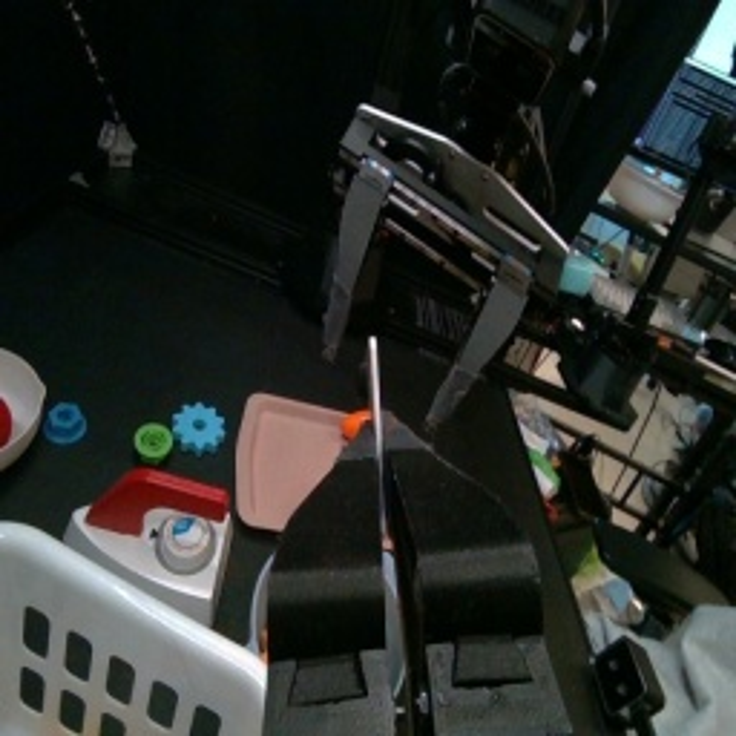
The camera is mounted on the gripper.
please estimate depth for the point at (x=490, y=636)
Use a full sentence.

From the lens, the point at (x=490, y=636) is about 7.2 cm away.

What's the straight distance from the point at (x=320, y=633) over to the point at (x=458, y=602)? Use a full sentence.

The real-world distance between the point at (x=320, y=633) and the point at (x=458, y=602) is approximately 2.3 cm.

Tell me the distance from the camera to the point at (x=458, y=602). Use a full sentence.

The range from the camera to the point at (x=458, y=602) is 7.2 cm.

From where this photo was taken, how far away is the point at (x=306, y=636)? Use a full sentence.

Seen from the camera, the point at (x=306, y=636) lies at a depth of 7.3 cm.

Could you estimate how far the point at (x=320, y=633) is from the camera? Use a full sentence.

In this image, the depth of the point at (x=320, y=633) is roughly 7.3 cm.

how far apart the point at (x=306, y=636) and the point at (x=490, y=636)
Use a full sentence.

The distance separating the point at (x=306, y=636) and the point at (x=490, y=636) is roughly 3.0 cm.

